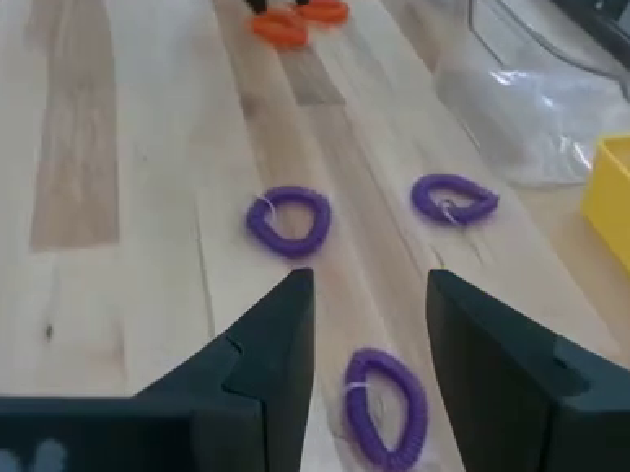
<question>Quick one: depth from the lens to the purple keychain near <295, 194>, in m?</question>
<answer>~0.325 meters</answer>
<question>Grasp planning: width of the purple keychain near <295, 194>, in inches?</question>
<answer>~1.8 inches</answer>
